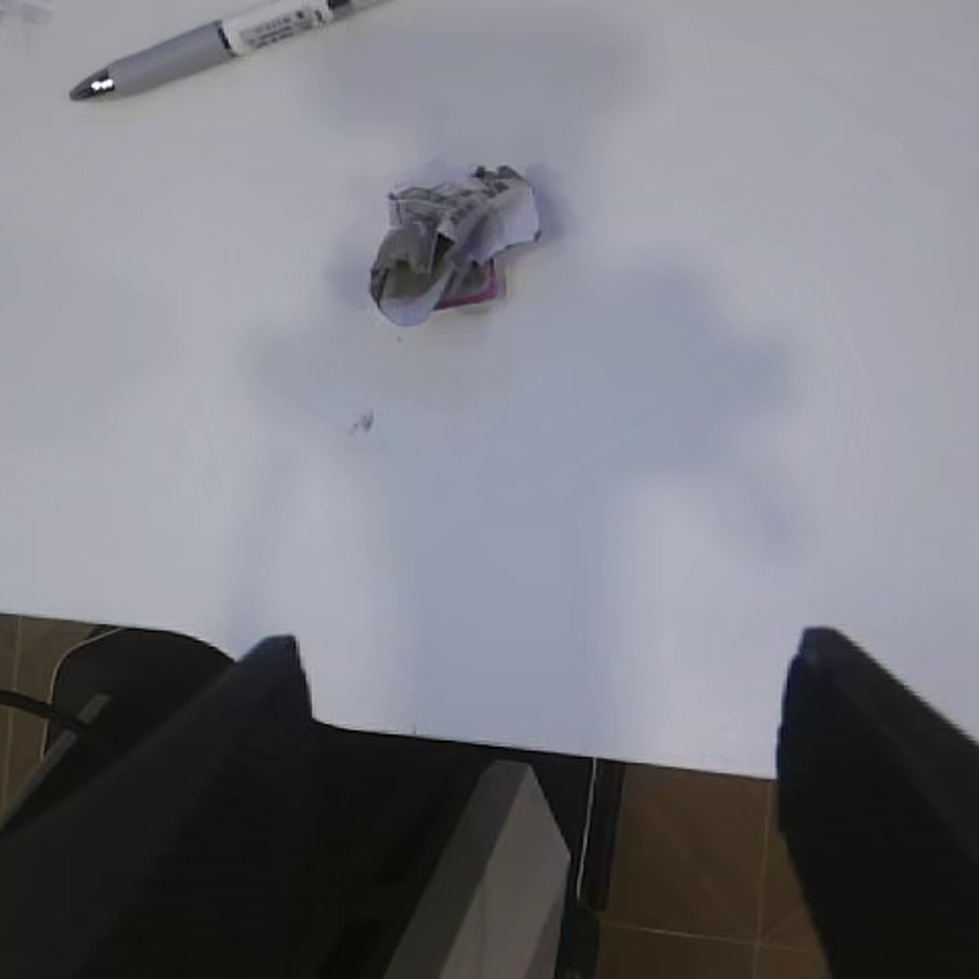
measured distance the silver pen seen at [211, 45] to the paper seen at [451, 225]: 11 cm
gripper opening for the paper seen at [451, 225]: 5 cm
